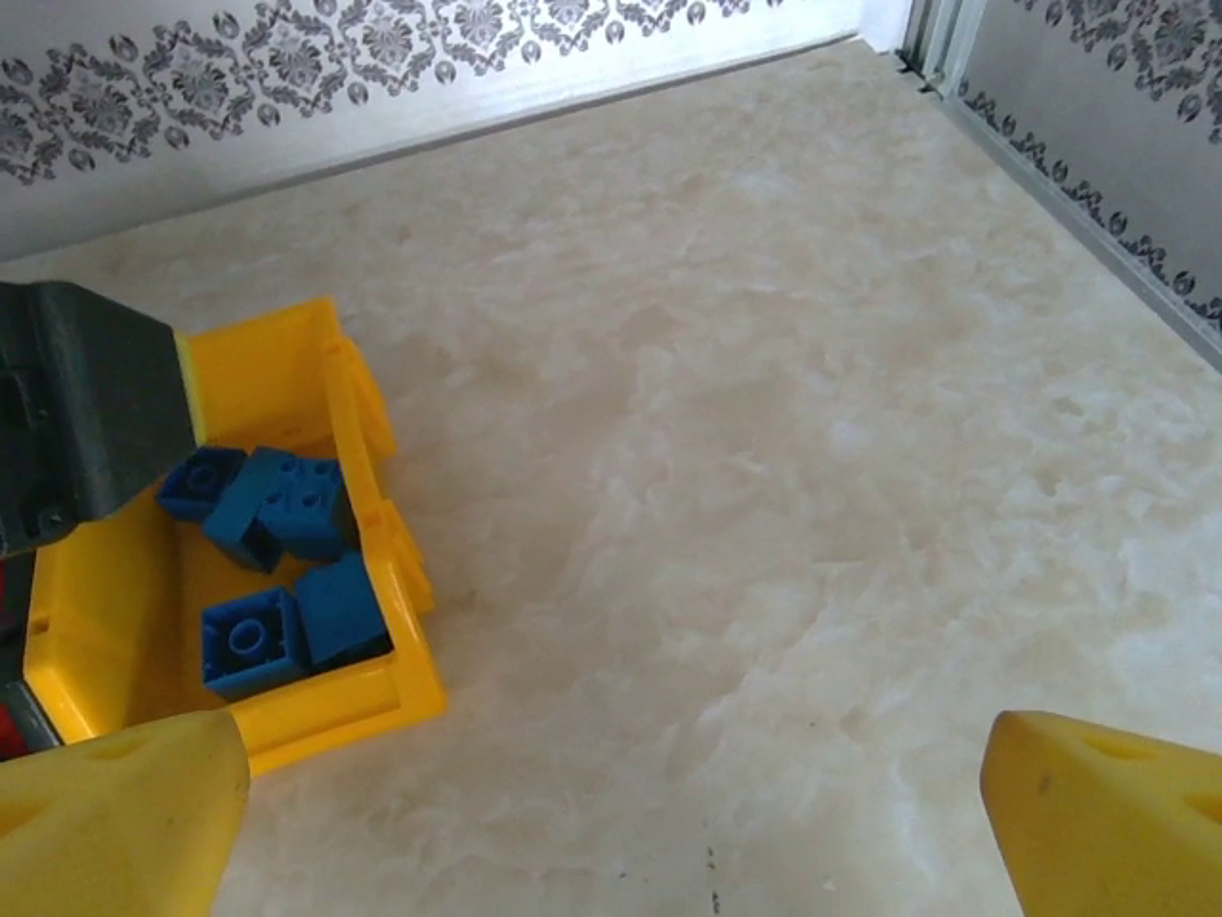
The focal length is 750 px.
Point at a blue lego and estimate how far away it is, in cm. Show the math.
Location: (256, 650)
Edges: (238, 598), (263, 690)
Span in pixels = sqrt((263 - 238)^2 + (690 - 598)^2) = 95 px
Physical span: about 3.7 cm
Depth = focal length * physical span / span in pixels = 750 * 3.7 / 95 = 29.2 cm
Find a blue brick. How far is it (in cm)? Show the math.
Location: (193, 488)
Edges: (173, 517), (221, 448)
Span in pixels = sqrt((221 - 173)^2 + (517 - 448)^2) = 84 px
Physical span: about 3.8 cm
Depth = focal length * physical span / span in pixels = 750 * 3.8 / 84 = 33.9 cm
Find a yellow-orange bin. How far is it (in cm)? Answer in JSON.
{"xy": [125, 587], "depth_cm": 29.6}
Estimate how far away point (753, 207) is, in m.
0.463
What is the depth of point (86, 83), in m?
0.441
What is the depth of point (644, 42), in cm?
52.4
